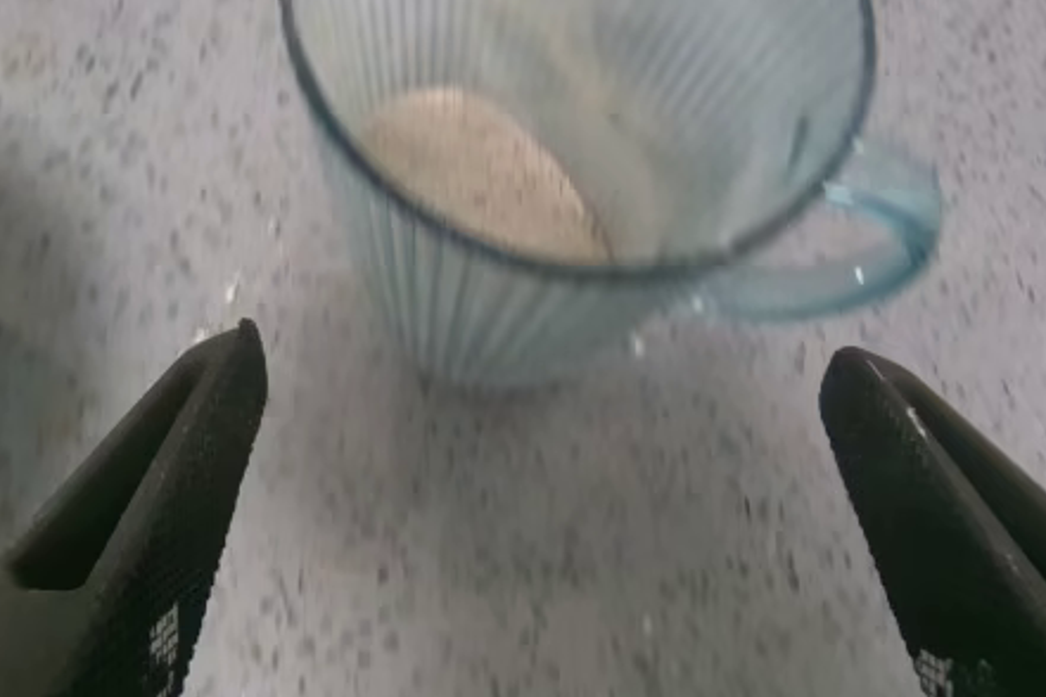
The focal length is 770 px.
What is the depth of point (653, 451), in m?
0.204
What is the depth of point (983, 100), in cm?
23.9
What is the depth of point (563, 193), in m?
0.215
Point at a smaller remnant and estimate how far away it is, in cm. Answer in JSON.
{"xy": [485, 171], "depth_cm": 21.3}
